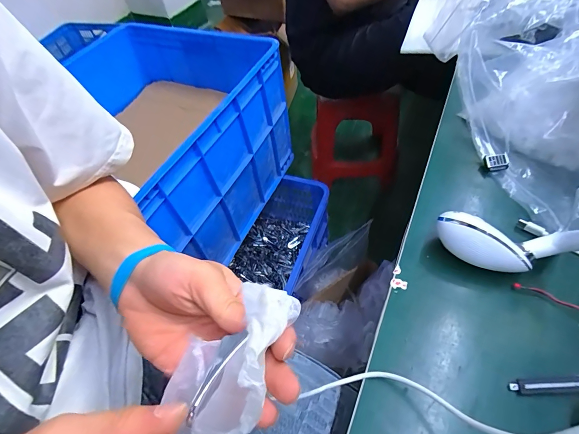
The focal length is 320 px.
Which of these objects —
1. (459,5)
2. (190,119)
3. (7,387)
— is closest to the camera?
(7,387)

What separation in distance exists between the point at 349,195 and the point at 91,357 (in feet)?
3.24

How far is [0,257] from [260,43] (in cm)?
67.5

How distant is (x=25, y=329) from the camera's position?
26.7 cm

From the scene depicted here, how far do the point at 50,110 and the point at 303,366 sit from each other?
34.9 centimetres

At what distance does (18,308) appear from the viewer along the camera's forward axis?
0.886ft

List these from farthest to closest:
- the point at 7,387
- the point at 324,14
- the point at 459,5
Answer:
the point at 324,14, the point at 459,5, the point at 7,387

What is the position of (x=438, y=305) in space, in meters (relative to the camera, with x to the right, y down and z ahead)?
(0.136, 0.081, 0.276)

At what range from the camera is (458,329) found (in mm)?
261

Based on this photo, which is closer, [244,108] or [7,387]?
[7,387]

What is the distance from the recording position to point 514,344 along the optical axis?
245 mm

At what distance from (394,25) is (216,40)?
1.353 ft

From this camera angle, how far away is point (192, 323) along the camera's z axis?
0.24 metres

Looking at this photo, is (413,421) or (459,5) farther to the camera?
(459,5)

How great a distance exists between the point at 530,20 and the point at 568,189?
262 millimetres

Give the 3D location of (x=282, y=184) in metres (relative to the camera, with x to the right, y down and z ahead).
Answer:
(-0.019, -0.099, 1.003)

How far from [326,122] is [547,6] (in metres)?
0.75

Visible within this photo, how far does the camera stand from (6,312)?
0.27 metres

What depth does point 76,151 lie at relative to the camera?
334mm

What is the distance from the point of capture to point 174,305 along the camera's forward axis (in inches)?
8.87

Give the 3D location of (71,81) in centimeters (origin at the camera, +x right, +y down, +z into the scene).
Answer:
(-20.1, -12.5, 31.7)

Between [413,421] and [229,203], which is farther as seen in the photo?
[229,203]

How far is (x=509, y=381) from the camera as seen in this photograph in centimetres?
22.9
